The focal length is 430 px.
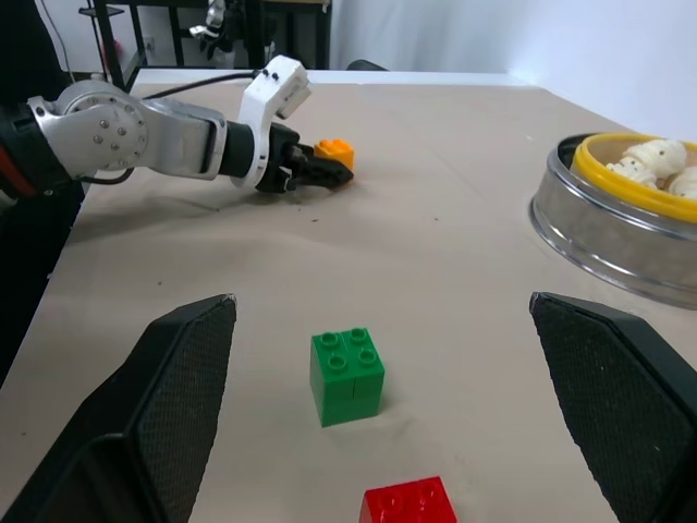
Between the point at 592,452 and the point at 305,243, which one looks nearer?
the point at 592,452

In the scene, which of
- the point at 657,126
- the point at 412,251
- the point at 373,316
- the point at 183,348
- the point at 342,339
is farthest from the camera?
the point at 657,126

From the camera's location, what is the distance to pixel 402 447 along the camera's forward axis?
0.213 m

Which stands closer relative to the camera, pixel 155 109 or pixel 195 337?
pixel 195 337

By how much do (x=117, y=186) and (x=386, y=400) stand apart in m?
0.327

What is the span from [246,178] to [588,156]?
0.287 m

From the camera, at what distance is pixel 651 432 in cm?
6.4

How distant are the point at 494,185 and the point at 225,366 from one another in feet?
1.416

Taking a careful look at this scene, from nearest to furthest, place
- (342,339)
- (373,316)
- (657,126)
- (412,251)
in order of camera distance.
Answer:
(342,339)
(373,316)
(412,251)
(657,126)

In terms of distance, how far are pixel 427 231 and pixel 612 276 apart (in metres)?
0.152

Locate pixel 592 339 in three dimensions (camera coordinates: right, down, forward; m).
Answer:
(0.046, 0.014, 0.078)

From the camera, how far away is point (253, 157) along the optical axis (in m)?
0.373

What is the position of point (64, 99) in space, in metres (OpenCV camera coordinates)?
(-0.186, -0.108, 0.286)

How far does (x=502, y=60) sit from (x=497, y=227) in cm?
66.6

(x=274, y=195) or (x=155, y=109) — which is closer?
(x=155, y=109)

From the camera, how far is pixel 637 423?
0.066 m

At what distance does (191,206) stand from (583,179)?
1.096 ft

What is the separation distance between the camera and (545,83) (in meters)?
0.807

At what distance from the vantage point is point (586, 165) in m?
0.347

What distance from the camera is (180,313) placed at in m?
0.082

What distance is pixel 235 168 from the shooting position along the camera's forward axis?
373mm

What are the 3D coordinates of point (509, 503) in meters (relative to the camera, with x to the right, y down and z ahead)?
(0.074, 0.109, 0.191)

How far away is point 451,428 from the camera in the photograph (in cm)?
22.3
